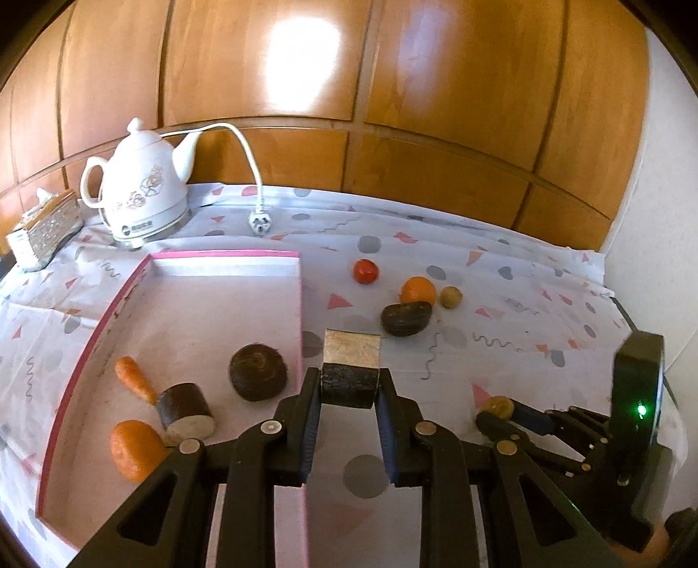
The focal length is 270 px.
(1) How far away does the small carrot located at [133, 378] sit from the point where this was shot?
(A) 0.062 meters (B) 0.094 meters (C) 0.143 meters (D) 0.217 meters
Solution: C
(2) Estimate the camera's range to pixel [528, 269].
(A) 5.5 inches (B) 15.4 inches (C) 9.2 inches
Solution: B
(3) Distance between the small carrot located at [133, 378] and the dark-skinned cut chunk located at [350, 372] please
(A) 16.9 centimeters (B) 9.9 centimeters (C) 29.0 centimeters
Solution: A
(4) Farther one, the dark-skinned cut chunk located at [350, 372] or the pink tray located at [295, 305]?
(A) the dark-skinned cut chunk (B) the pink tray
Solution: B
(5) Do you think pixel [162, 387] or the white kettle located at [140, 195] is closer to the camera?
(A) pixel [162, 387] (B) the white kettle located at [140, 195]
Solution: A
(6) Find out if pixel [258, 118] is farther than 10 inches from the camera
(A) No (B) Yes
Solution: B
